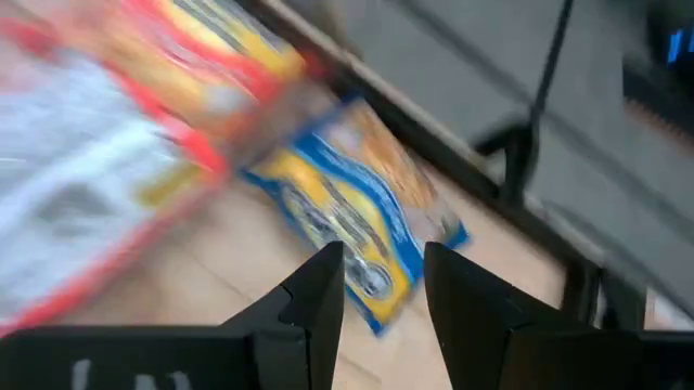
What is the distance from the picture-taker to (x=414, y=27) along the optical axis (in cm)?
155.3

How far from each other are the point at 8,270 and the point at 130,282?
0.185ft

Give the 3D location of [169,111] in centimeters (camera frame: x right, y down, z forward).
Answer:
(-10.3, -4.9, 19.8)

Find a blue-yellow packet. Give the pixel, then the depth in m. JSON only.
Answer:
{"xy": [352, 221], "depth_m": 0.216}

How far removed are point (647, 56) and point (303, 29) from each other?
101.19 inches

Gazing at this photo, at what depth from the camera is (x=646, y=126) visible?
5.824ft

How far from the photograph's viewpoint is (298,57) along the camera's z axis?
0.817 ft

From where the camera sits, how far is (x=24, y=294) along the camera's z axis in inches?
6.25

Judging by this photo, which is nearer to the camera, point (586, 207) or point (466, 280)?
point (466, 280)

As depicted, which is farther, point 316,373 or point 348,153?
point 348,153

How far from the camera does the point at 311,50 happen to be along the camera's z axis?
256mm

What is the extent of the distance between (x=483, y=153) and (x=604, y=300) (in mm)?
140

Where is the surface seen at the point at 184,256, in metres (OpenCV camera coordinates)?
(-0.103, 0.036, 0.216)

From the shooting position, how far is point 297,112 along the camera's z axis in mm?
261

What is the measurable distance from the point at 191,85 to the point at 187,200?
0.071 m

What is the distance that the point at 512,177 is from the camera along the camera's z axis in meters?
0.262

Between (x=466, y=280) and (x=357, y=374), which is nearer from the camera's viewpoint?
(x=466, y=280)

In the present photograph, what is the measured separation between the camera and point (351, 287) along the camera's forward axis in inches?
7.97
